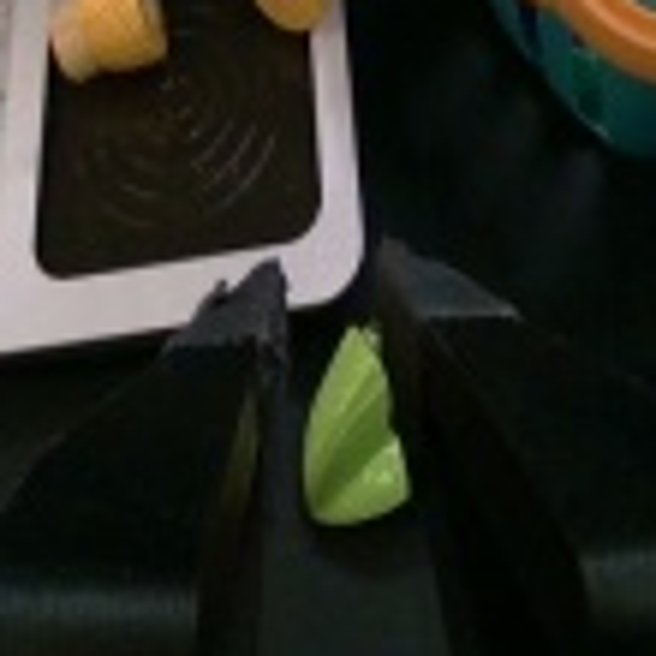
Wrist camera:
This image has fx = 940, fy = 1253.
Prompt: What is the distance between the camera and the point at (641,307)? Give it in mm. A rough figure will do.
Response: 348

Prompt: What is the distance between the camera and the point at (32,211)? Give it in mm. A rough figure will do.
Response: 358

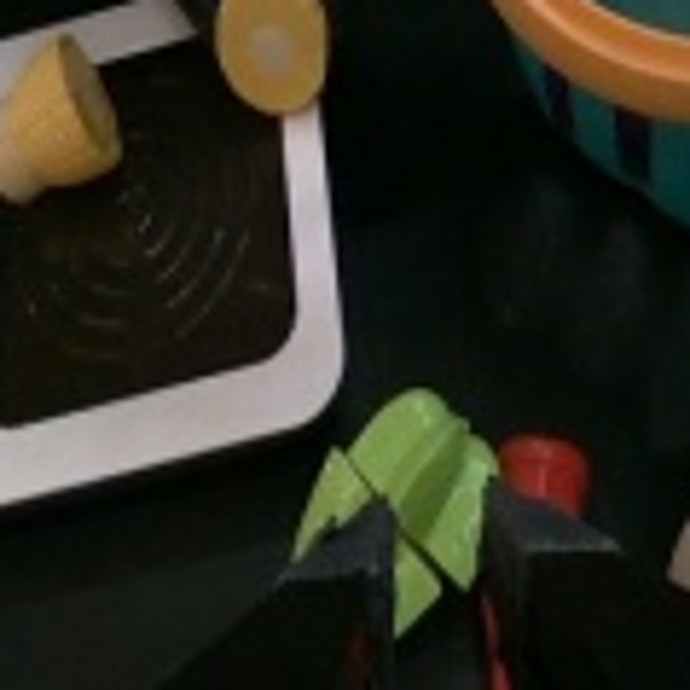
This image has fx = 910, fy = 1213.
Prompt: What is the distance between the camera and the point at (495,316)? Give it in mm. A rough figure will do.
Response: 318

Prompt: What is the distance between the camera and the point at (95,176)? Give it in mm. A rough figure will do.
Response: 342

